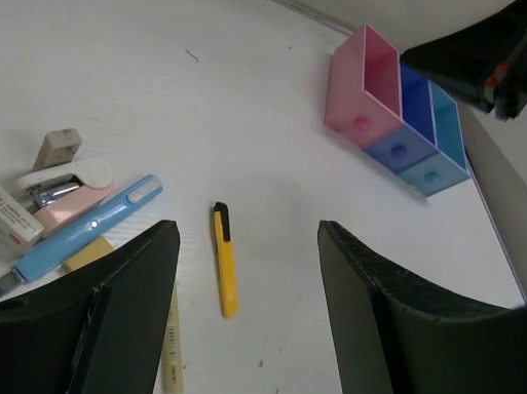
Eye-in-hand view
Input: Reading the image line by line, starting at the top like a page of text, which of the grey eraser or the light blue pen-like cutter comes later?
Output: The light blue pen-like cutter.
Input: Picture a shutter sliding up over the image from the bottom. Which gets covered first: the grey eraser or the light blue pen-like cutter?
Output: The light blue pen-like cutter.
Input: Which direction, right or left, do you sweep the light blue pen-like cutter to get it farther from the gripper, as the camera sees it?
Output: Left.
